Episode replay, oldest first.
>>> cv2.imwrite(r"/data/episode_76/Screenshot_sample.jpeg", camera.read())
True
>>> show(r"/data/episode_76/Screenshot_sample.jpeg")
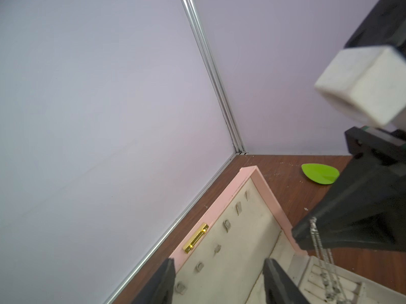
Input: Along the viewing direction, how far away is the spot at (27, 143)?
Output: 39.3 cm.
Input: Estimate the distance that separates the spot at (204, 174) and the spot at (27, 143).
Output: 49.7 cm.
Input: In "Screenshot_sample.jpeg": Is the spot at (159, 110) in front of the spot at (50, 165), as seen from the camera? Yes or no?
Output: No.
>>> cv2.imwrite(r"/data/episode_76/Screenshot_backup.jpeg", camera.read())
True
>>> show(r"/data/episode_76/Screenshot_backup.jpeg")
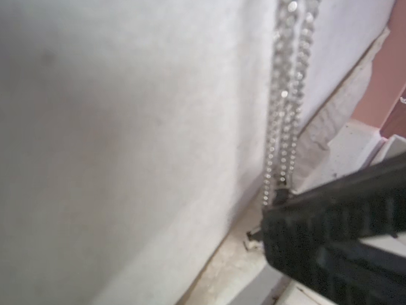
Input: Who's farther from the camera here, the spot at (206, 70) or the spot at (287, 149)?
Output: The spot at (287, 149).
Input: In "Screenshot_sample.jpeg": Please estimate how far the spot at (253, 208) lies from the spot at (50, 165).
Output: 45.8 cm.
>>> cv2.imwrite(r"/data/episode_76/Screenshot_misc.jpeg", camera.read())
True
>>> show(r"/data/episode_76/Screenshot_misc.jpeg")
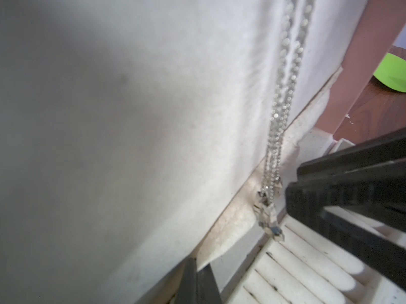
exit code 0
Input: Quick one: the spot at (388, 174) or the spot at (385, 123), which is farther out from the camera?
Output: The spot at (385, 123).
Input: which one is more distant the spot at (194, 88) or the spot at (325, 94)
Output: The spot at (325, 94).
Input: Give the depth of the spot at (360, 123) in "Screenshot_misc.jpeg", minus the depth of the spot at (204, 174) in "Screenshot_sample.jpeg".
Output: -43.9 cm.
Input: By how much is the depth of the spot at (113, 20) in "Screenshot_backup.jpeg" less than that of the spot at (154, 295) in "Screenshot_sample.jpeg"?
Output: 3.1 cm.
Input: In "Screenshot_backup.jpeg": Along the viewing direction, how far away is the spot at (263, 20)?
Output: 5.5 cm.
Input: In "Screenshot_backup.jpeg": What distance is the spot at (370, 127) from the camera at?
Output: 21.5 cm.
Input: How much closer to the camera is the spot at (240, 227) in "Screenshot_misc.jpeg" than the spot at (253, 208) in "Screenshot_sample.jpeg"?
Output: 10.9 cm.
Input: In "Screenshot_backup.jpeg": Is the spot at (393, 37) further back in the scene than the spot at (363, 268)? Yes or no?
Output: Yes.
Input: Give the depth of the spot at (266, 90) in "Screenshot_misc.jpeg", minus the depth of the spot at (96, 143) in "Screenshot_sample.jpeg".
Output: -40.1 cm.
